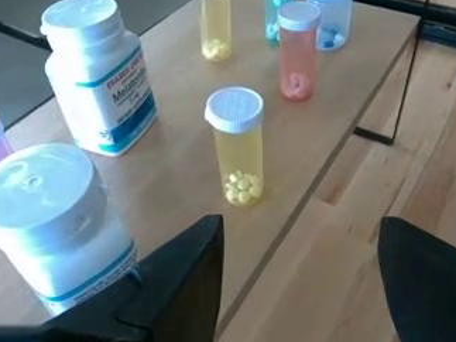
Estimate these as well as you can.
The off-center distance of the white bottle at (93, 64) from the gripper centerline is 10 cm to the left.
Seen from the wrist camera, the yellow bottle at (235, 103) is offset from the fingertips by 3 cm to the left.
The distance from the fingertips to the pink bottle at (298, 13) is 20 cm.
